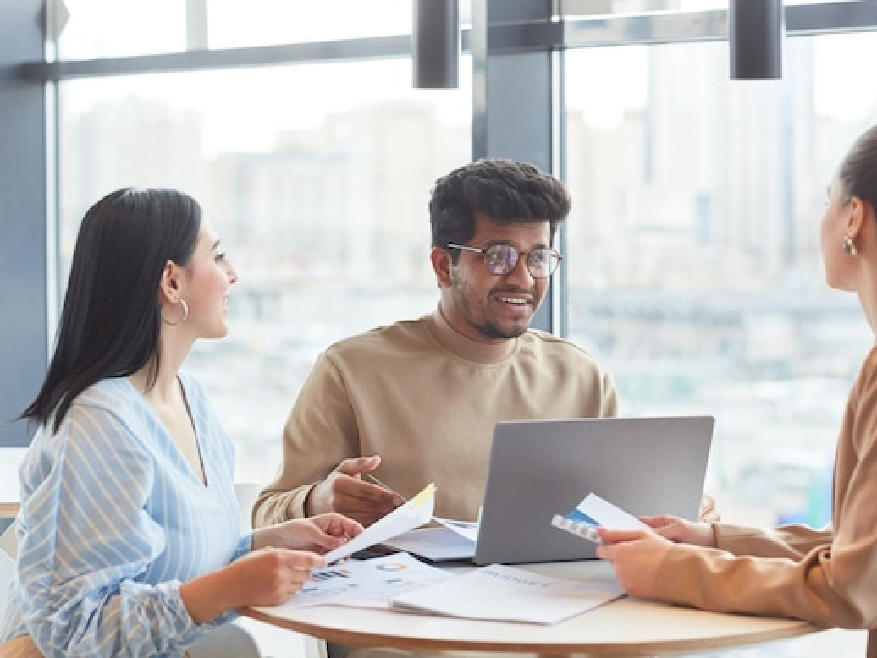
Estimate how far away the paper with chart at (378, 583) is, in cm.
221.5
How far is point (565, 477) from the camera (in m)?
2.291
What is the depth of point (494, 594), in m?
2.092
